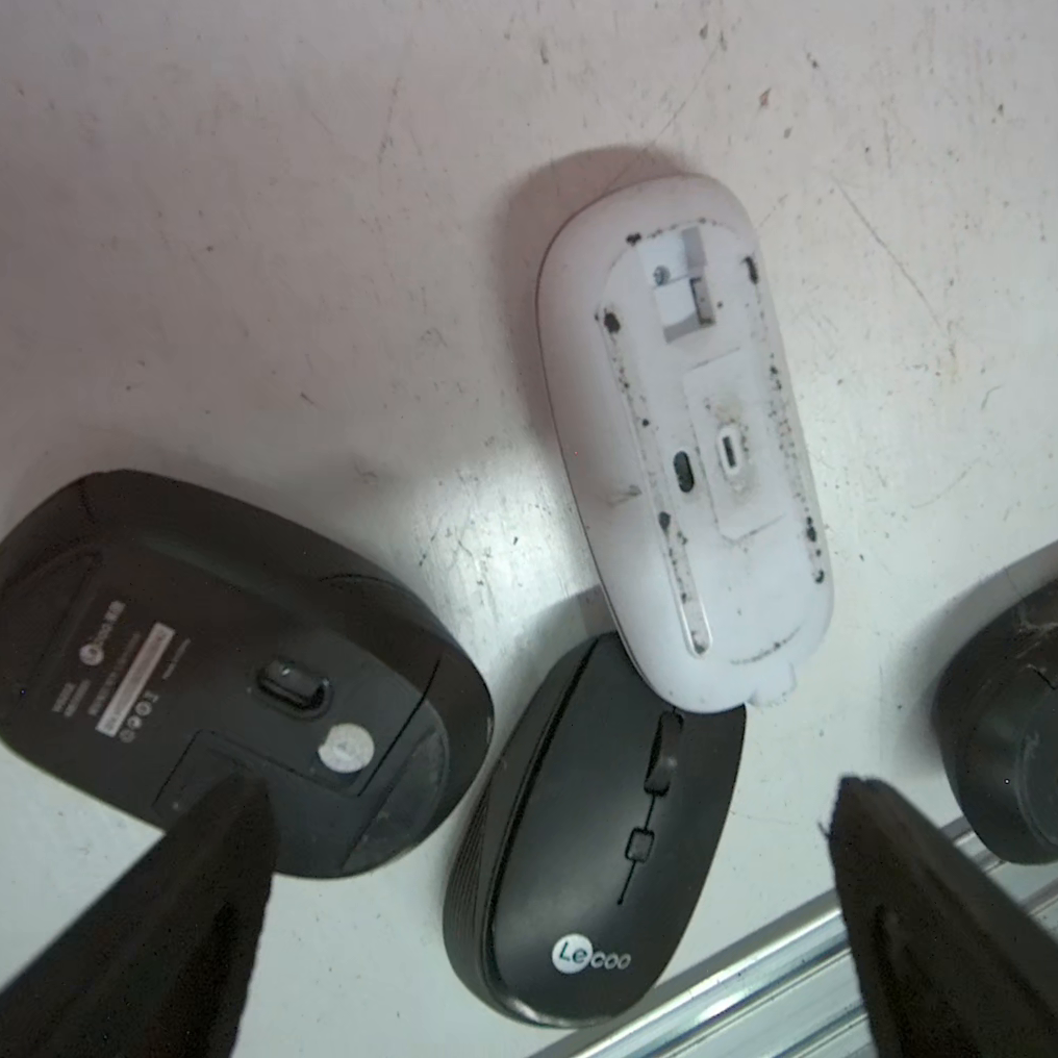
Side to side, the width of the white mouse at pixel (665,363) is about 2.1 inches.
Judging from the image, the white mouse at pixel (665,363) is about 4.3 inches long.
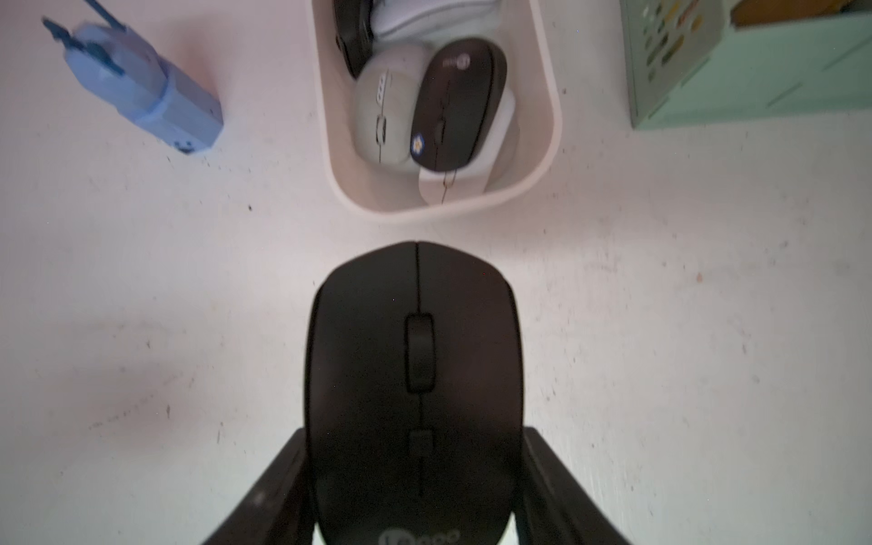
Side to side, the width of the black mouse at pixel (468,71) is about 2.3 inches.
